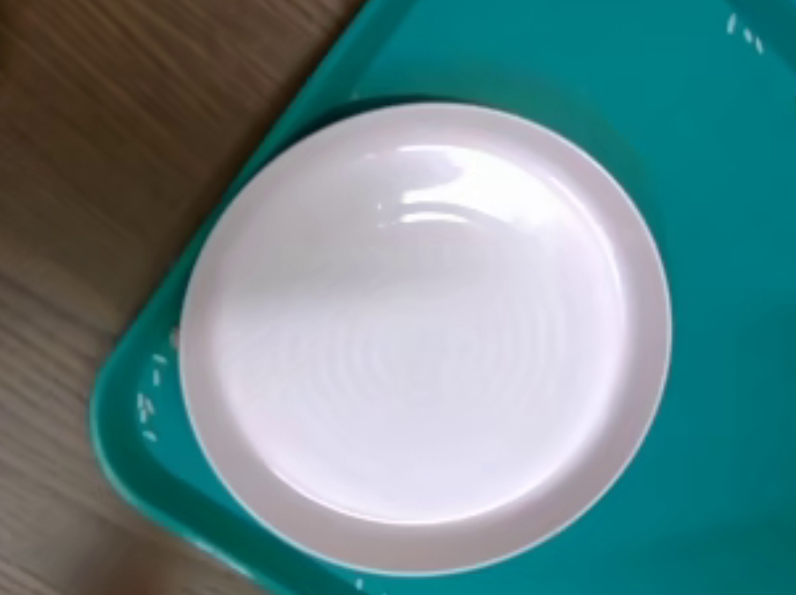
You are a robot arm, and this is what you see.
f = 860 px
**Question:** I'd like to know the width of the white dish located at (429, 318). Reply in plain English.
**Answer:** Something like 0.191 m.

